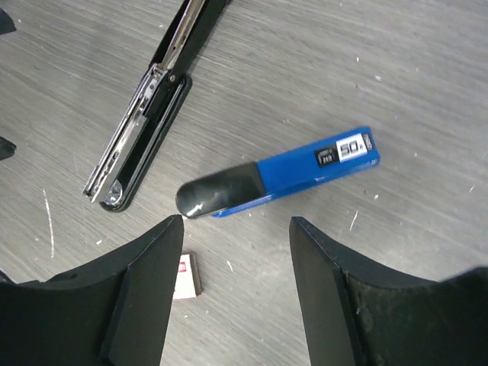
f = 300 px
For alignment with the blue stapler @ (296, 171), is a left correction of the hand required? Reply YES or NO. Answer: NO.
What is the remaining forward travel for the fingers to reach the blue stapler @ (296, 171)? Answer: Roughly 5.6 cm.
